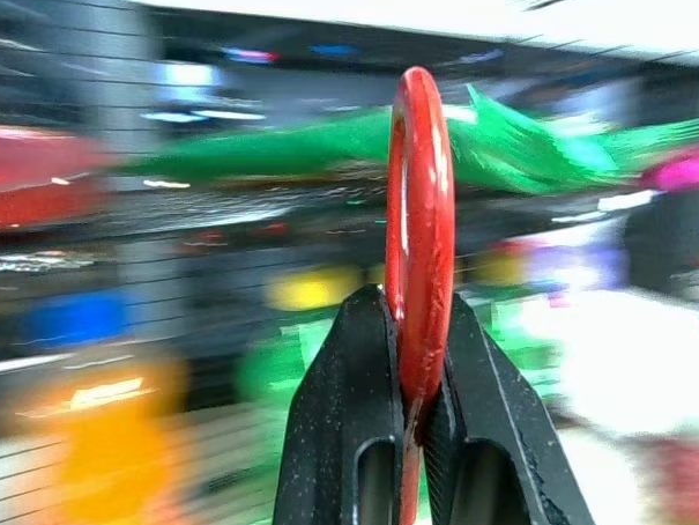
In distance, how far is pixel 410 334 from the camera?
6.1 centimetres

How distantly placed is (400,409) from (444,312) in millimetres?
15

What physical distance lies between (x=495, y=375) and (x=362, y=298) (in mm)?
27

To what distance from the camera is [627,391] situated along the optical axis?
0.41 m

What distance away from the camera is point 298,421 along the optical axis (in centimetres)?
6.4

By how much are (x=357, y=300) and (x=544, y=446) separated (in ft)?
0.12

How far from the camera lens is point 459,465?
5.9 cm

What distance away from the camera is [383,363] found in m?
0.07

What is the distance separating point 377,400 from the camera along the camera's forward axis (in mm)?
63

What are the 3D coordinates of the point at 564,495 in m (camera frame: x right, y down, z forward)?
(0.027, 0.030, 0.057)

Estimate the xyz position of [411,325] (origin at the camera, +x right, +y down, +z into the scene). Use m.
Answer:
(0.008, 0.008, 0.061)

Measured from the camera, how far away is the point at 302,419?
0.07 meters

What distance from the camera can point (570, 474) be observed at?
59 mm

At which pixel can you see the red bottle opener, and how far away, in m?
[421, 220], 0.058 m

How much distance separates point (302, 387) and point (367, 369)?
11 millimetres
